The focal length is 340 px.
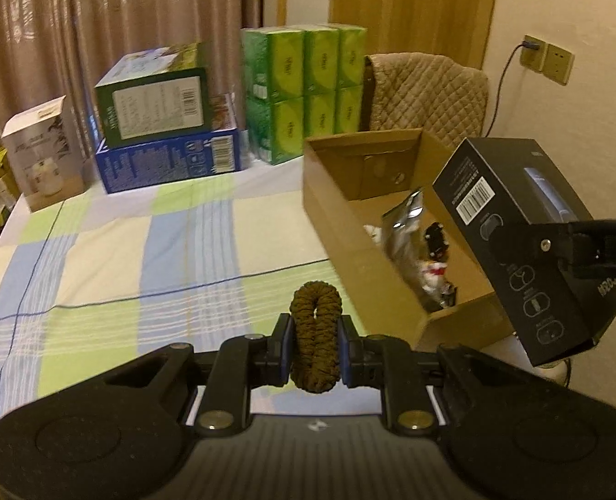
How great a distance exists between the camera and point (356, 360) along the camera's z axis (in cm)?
10.1

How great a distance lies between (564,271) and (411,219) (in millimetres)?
256

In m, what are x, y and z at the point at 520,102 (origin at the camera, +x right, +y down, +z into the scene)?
(0.581, -0.404, 0.746)

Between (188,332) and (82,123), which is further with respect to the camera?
(82,123)

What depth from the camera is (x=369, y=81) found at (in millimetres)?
734

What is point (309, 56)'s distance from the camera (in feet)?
1.848

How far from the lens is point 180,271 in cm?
45.8

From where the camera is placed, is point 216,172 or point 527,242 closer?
point 527,242

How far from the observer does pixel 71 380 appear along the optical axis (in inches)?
12.58

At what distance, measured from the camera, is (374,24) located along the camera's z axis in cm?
67.8

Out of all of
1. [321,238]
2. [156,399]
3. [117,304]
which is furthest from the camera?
[321,238]

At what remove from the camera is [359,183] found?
0.562 metres

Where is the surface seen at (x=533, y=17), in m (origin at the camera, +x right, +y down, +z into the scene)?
(0.582, -0.602, 0.589)

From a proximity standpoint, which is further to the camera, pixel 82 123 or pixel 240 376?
pixel 82 123

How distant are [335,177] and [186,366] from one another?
1.582ft

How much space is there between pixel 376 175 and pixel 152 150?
0.400 metres

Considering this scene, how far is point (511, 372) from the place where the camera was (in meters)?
0.073

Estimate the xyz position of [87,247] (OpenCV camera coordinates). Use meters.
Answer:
(-0.361, -0.002, 0.479)

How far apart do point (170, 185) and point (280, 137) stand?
0.755 feet

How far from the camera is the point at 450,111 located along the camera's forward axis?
33.08 inches

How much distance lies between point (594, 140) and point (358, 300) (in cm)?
69.8

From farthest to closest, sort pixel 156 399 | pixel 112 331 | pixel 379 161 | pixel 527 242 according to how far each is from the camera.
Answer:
pixel 379 161 → pixel 112 331 → pixel 527 242 → pixel 156 399

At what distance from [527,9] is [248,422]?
1.034 m
